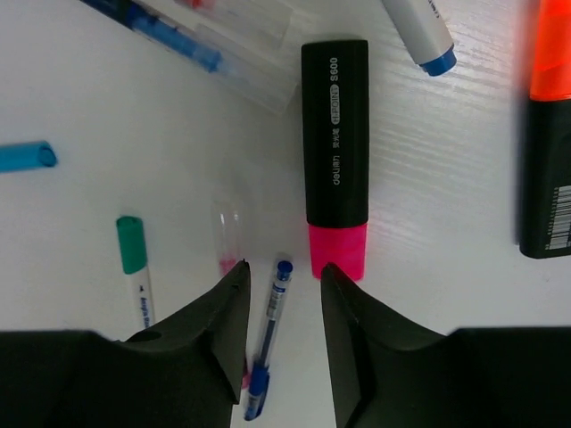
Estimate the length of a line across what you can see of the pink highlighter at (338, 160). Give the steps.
Real size ≈ 2.5 cm
Opposite edges: (304, 161), (368, 160)
Size in the image = √((368 - 304)² + (161 - 160)²) = 64 px
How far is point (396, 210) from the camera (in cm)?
16.2
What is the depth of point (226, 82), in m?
0.14
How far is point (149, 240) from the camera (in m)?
0.19
